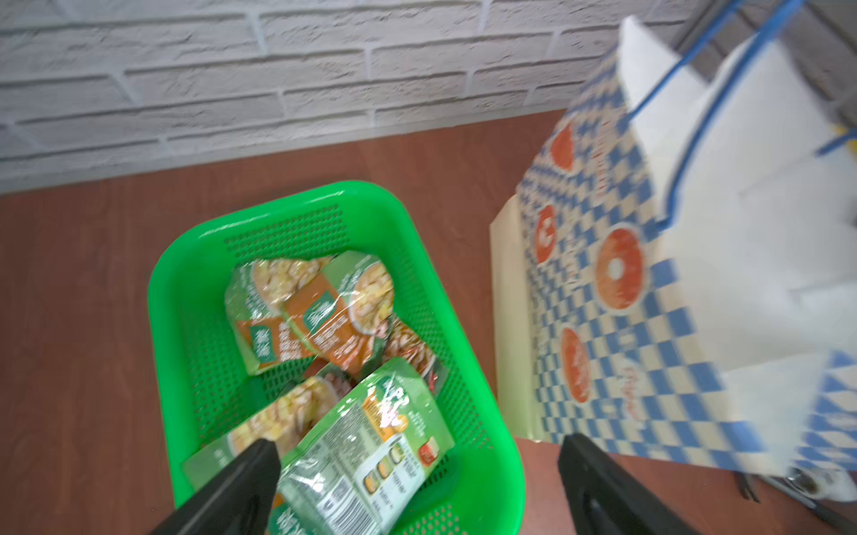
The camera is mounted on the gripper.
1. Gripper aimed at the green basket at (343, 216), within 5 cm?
No.
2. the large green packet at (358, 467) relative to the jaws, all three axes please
6.1 cm to the left, 19.3 cm down and 11.3 cm forward to get there.
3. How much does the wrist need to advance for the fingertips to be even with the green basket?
Around 29.8 cm forward.
